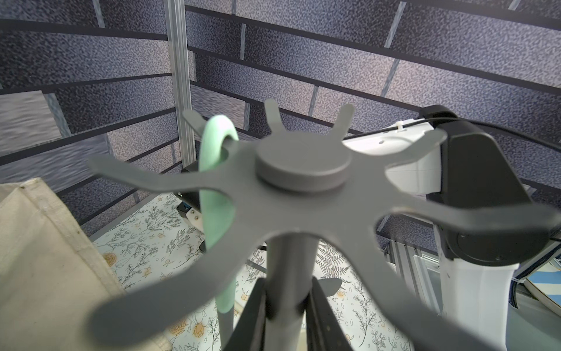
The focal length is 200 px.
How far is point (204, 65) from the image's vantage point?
549 mm

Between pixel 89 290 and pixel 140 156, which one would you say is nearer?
pixel 89 290

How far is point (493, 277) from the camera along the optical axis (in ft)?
0.63

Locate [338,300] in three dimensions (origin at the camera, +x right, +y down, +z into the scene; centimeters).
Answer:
(12.3, 26.2, 43.9)

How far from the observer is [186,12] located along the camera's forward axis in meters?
0.50

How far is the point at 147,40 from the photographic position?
0.47 metres

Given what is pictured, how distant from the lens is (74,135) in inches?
15.41

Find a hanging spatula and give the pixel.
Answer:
(215, 212)

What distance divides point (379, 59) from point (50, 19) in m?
0.59

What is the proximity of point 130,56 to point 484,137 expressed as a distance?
2.048 ft

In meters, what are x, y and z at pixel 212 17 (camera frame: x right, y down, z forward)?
(-0.175, -0.361, 0.485)

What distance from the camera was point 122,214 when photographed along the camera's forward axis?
535 mm

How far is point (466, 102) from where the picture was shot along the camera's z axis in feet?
1.33

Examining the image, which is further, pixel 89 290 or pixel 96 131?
pixel 96 131

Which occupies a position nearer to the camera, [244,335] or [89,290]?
[244,335]

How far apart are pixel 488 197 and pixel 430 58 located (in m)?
0.35

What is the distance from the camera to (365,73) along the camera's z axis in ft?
1.43

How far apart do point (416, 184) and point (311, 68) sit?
1.229ft
